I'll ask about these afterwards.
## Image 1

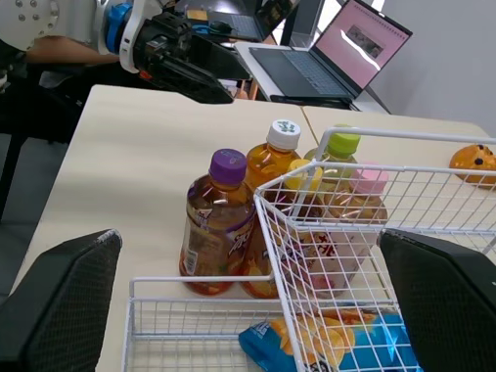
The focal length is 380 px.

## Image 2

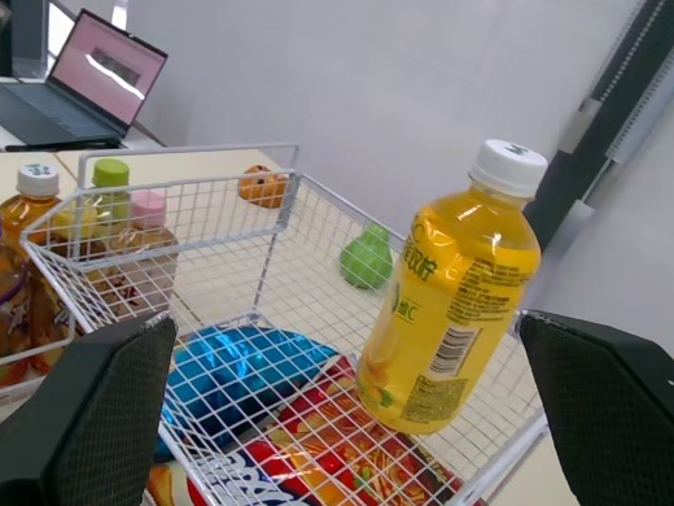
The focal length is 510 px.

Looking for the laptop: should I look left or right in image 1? Right
